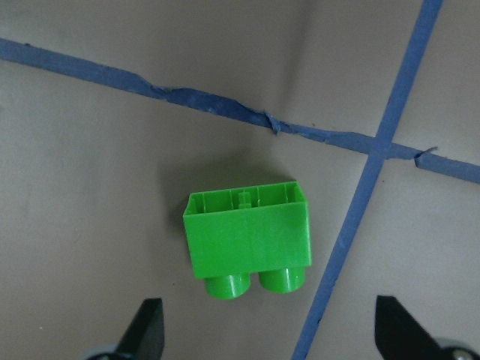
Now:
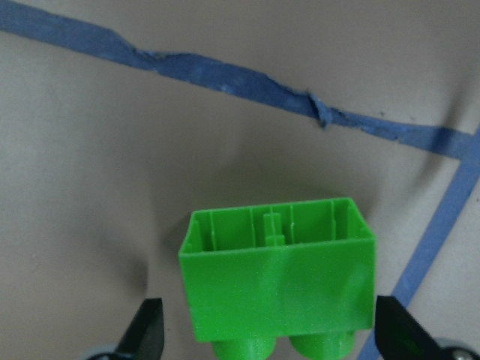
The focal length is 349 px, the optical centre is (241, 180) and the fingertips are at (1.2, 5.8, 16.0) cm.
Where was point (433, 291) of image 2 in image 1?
[362, 249]
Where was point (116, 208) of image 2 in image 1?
[137, 193]
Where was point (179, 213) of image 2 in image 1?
[181, 196]
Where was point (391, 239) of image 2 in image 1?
[328, 210]
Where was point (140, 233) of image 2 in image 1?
[153, 210]
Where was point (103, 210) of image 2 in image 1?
[127, 194]
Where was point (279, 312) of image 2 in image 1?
[250, 254]
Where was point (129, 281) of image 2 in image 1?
[145, 244]
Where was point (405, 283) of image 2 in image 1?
[341, 243]
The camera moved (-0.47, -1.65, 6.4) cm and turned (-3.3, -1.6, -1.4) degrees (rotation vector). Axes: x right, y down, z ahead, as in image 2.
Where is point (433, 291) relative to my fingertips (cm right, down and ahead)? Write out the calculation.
Match in image 1: (362, 249)
Lens distortion: small
Corrected for the turn = (362, 249) rotated by (3.3, 1.6, 1.4) degrees = (370, 232)
Parallax in x = 370 - 433 = -63 px
Pixels from centre = 370 - 241 = 129 px
Depth = (focal length × move right - pixels from centre × move ahead) / parallax = (349 × (-0.47) - 129 × 6.4) / (-63) = (-164.03 - 825.6) / (-63) = -989.63 / (-63) = 15.7 cm
Right of the camera = (x - centre x) × depth / focal length = (433 - 241) × 15.7 / 349 = 8.6 cm
Down from the camera = (y - centre y) × depth / focal length = (291 - 180) × 15.7 / 349 = 5.0 cm
Offset = (right, down, depth) - fingertips = (8.6, 5.0, 15.7) - (1.2, 5.8, 16.0) = (7.4, -0.8, -0.3) cm
Between the fingers? no
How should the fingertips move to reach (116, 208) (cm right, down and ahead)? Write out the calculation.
Match in image 1: (137, 193)
Lens distortion: small
Corrected for the turn = (137, 193) rotated by (3.3, 1.6, 1.4) degrees = (148, 170)
Parallax in y = 170 - 208 = -38 px
Pixels from centre = 170 - 180 = -10 px
Depth = (focal length × move down - pixels from centre × move ahead) / parallax = (349 × (-1.65) - (-10) × 6.4) / (-38) = (-575.85 - (-64)) / (-38) = -511.85 / (-38) = 13.5 cm
Right of the camera = (x - centre x) × depth / focal length = (116 - 241) × 13.5 / 349 = -4.8 cm
Down from the camera = (y - centre y) × depth / focal length = (208 - 180) × 13.5 / 349 = 1.1 cm
Offset = (right, down, depth) - fingertips = (-4.8, 1.1, 13.5) - (1.2, 5.8, 16.0) = (-6.0, -4.7, -2.5) cm
Between the fingers? no
